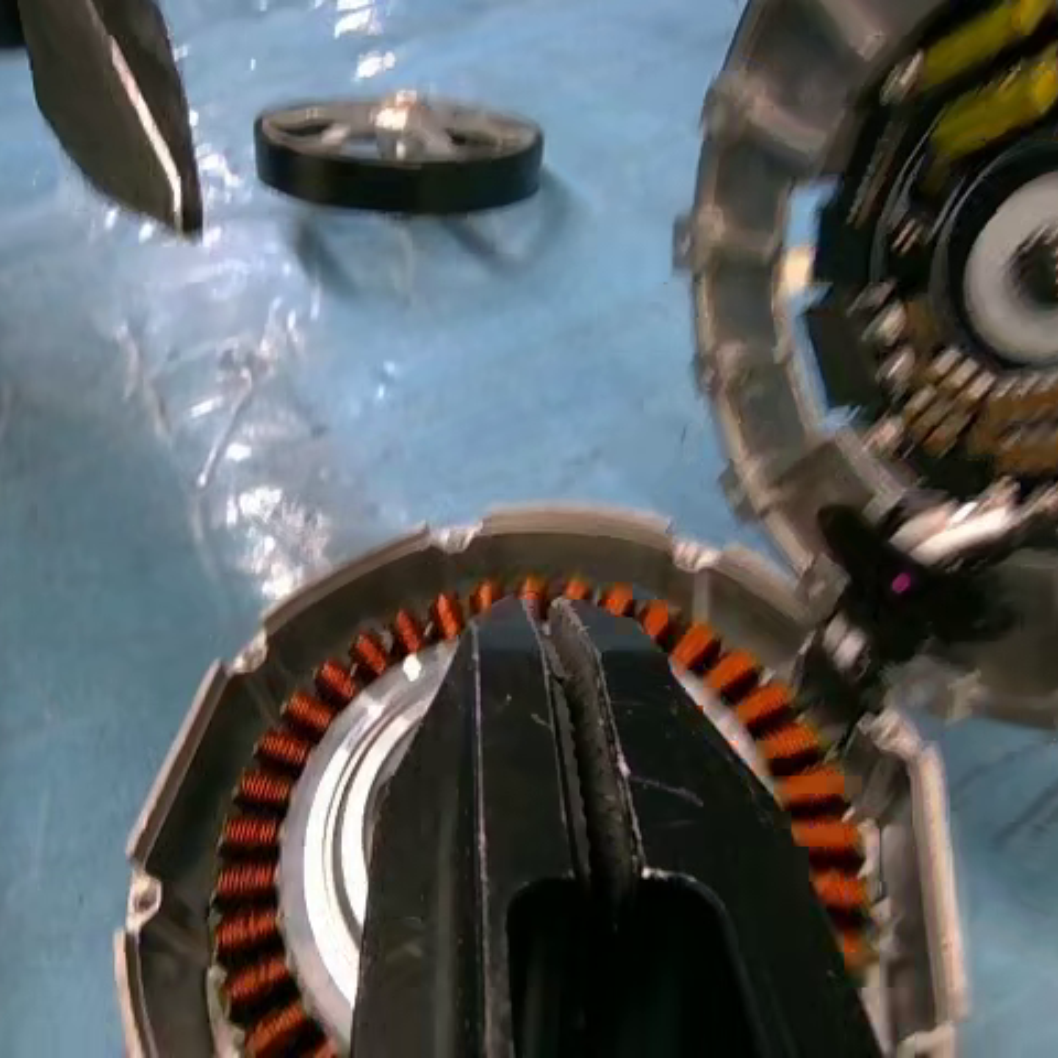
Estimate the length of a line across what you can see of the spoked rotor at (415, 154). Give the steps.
Actual size ≈ 7.8 cm
Opposite edges: (256, 154), (541, 154)
Size in the image = 541 − 256 = 285 px
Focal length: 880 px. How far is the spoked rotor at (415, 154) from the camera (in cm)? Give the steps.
Distance from the camera = focal length × actual size / size in the image = 880 × 7.8 / 285 = 24.1 cm
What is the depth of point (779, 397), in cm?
10.9
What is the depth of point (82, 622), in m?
0.18
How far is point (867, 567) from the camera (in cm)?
9.9
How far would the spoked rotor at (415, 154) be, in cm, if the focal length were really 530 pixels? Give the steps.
Distance from the camera = focal length × actual size / size in the image = 530 × 7.8 / 285 = 14.5 cm
